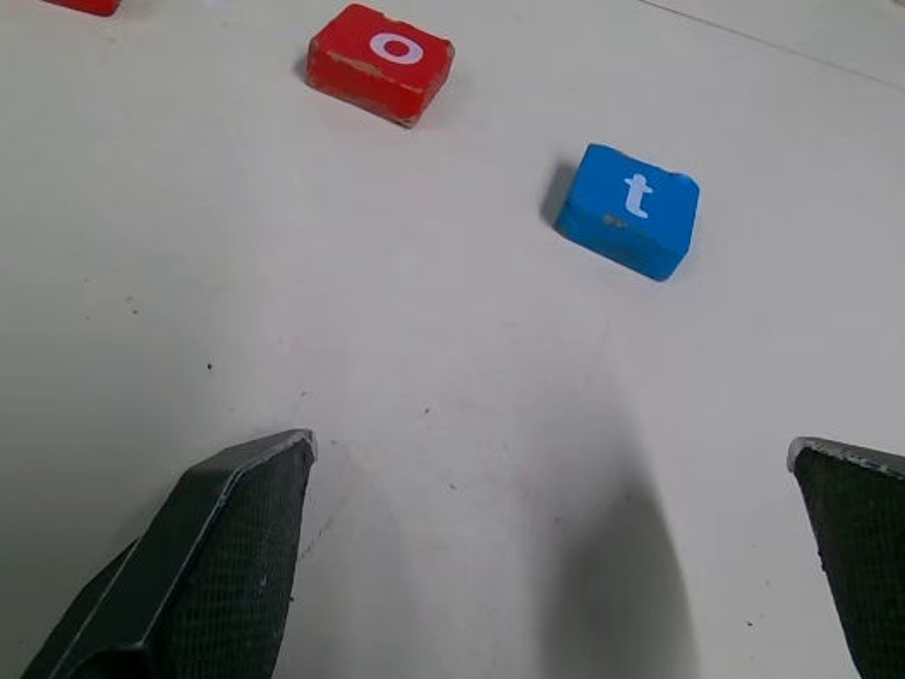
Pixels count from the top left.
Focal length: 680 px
Q: If the red block near (375, 61) were moved to the other side of the blue block near (631, 210), which way would it travel in the picture, left or right?
A: Right.
Q: Tearing strips off a print of this image starting at its top, which of the red block near (375, 61) or the blue block near (631, 210) is torn away first?
A: The red block.
Q: From the camera's view, which side of the blue block near (631, 210) should you push, right or left, to slide it toward the red block near (375, 61)?
A: Right.
Q: In pixel coordinates where y counts downward from the top row, which of the red block near (375, 61) or the blue block near (631, 210) has the larger y value?
A: The blue block.
